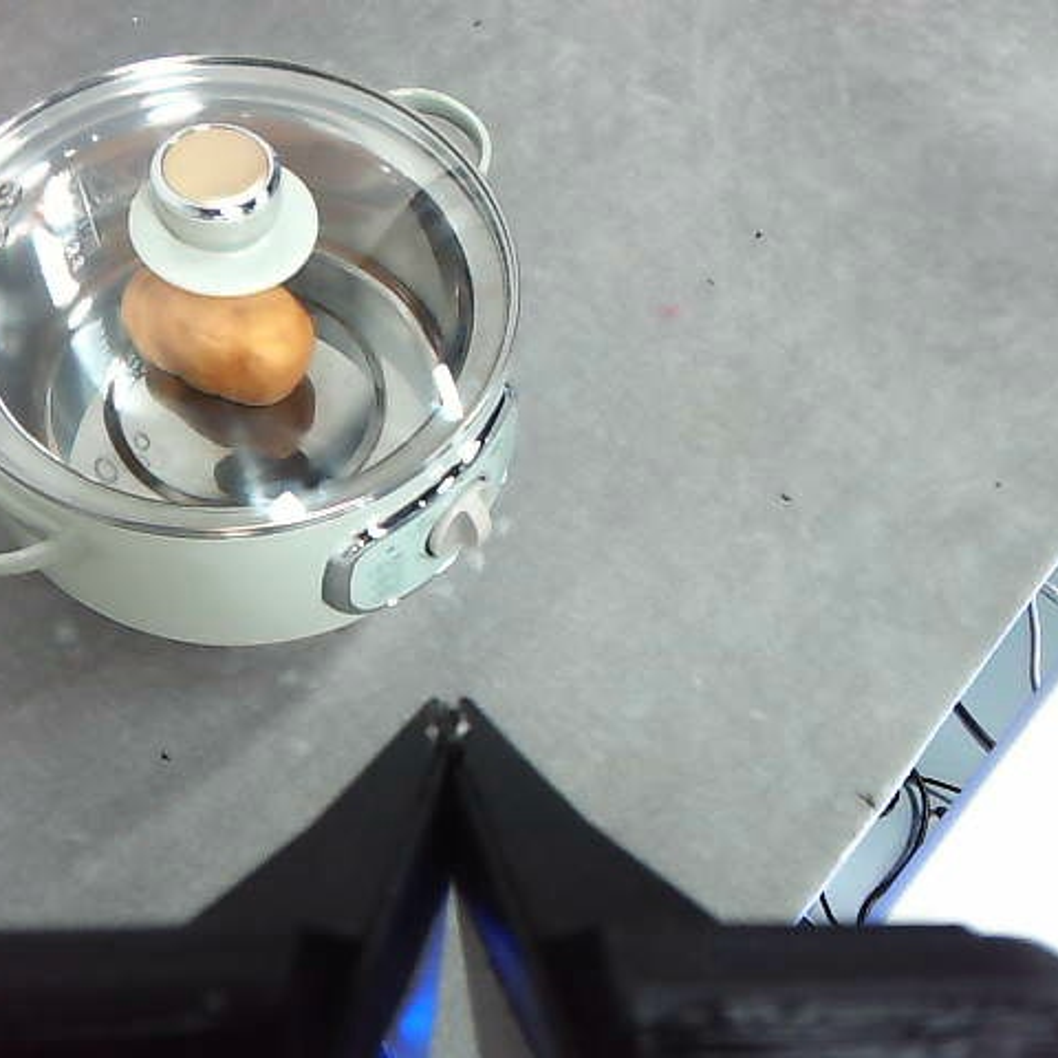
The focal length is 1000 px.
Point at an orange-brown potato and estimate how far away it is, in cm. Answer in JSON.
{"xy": [221, 338], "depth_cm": 44.8}
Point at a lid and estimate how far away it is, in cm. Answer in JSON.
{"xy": [60, 241], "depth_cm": 44.2}
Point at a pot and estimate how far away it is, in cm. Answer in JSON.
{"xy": [188, 554], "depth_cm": 37.1}
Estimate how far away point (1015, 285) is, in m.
0.629
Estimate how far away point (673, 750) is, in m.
0.481
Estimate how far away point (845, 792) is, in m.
0.479
